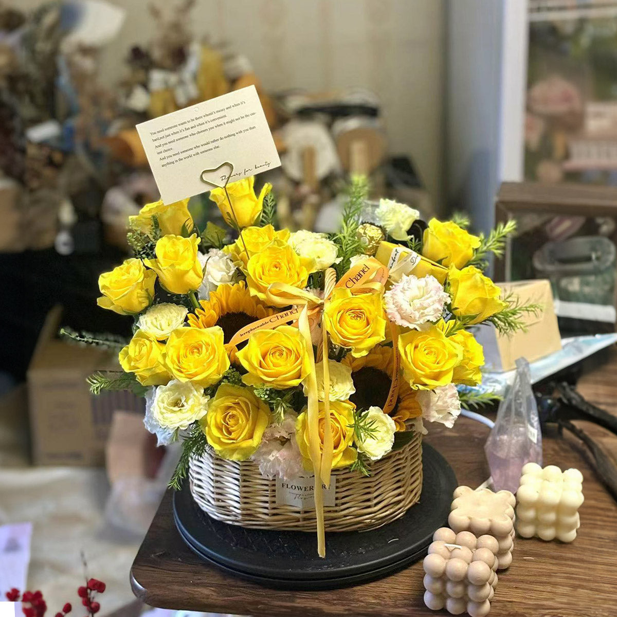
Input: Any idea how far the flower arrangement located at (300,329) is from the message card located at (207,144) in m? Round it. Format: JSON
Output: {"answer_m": 0.2}
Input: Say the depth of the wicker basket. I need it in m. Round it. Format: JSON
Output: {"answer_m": 1.2}
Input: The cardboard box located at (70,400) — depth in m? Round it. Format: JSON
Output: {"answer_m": 2.6}
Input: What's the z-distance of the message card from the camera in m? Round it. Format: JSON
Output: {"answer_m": 1.2}
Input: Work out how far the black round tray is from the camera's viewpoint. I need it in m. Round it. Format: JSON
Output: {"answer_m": 1.2}
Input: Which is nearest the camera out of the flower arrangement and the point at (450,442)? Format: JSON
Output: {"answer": "flower arrangement"}
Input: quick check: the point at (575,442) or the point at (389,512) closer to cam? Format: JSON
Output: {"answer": "point at (389,512)"}
